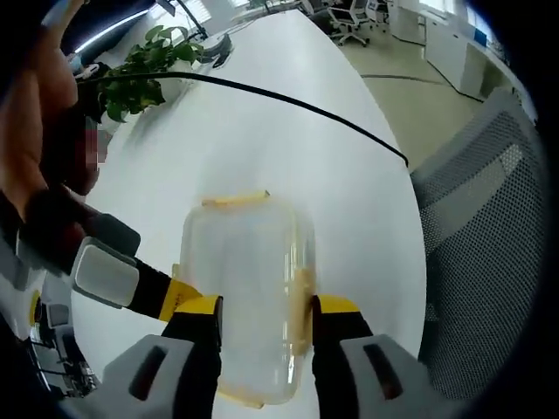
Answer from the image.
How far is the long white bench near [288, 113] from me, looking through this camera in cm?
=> 28.1 cm
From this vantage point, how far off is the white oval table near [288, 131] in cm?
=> 26.6 cm
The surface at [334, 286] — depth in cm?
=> 17.2 cm
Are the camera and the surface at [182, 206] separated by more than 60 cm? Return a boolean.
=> false
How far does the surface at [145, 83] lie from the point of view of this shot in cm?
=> 34.6 cm
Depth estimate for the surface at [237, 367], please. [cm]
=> 16.4 cm
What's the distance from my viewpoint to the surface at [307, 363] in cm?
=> 14.7 cm
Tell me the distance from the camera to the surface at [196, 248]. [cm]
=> 24.3 cm
